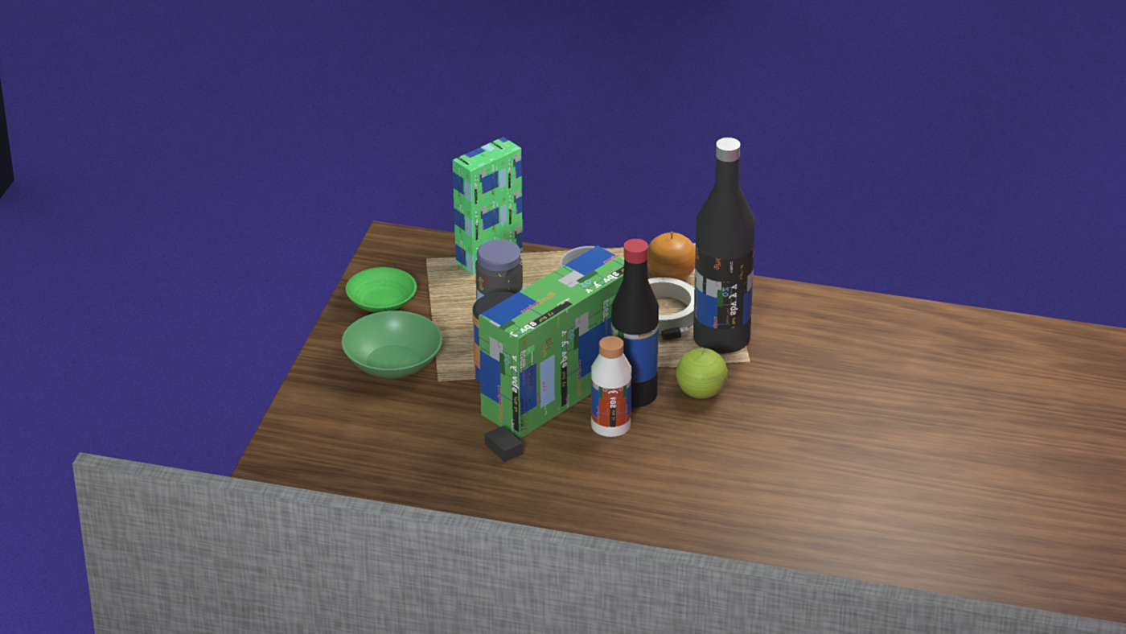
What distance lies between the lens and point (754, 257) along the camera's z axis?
5648 mm

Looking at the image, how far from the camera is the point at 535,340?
3.61 m

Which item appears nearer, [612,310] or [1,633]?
[612,310]

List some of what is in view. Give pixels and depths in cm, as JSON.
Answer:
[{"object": "bottle", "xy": [724, 259], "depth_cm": 373.3}, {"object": "bowl", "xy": [392, 343], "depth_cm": 383.6}]

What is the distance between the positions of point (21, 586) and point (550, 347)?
1576 millimetres

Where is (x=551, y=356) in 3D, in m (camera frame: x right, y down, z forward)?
(-0.015, 0.049, 3.651)

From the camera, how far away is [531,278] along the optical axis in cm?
396.2

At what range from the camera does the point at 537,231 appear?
572.6 cm

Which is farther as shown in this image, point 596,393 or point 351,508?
point 596,393

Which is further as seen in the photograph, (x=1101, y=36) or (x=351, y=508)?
(x=1101, y=36)

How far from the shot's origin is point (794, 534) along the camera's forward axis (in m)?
3.52

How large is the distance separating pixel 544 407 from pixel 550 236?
6.695ft

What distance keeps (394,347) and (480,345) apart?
21.6 cm

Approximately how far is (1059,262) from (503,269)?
2131 mm

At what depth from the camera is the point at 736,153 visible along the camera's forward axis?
3.67 meters

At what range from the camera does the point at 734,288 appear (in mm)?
3762

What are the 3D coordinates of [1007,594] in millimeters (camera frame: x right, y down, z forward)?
(524, 328, 3434)

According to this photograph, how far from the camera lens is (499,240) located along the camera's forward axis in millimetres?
3805
